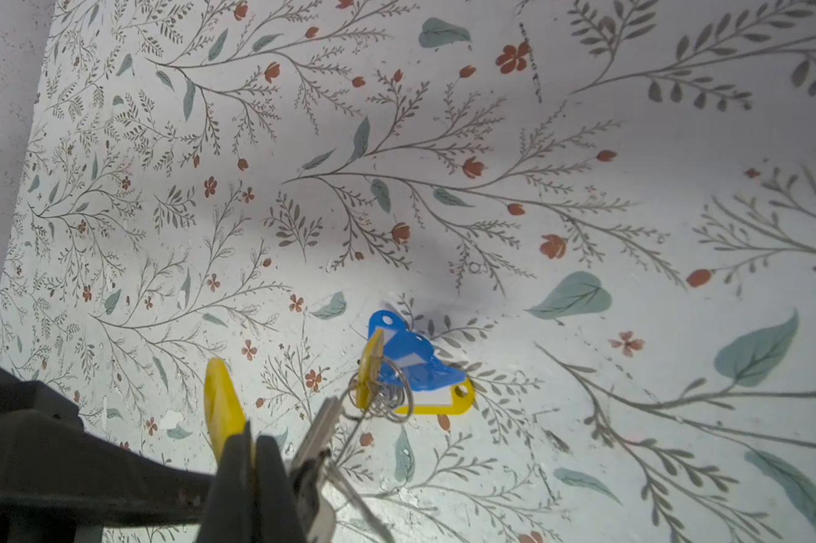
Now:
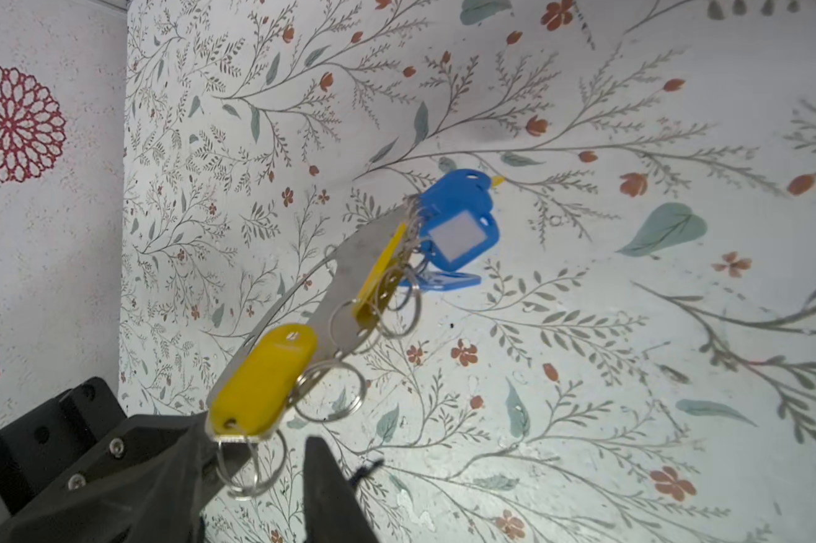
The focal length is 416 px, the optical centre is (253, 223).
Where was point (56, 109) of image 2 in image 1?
out of view
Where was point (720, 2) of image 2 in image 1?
[660, 84]
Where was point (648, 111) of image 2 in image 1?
[579, 176]
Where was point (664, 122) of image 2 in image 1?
[591, 191]
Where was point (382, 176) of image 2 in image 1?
[312, 186]
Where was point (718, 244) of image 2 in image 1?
[618, 321]
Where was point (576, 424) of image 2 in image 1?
[459, 477]
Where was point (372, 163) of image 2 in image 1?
[305, 170]
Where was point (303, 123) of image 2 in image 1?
[240, 111]
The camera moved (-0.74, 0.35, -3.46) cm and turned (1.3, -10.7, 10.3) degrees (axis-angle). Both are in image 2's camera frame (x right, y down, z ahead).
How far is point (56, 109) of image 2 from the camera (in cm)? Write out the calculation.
Match in image 1: out of view, so can't triangulate
Estimated depth: about 70.1 cm
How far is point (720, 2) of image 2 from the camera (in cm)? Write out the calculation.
Match in image 1: (660, 84)
Lens distortion: small, but non-square pixels can throw off triangulation
Estimated depth: about 19.3 cm
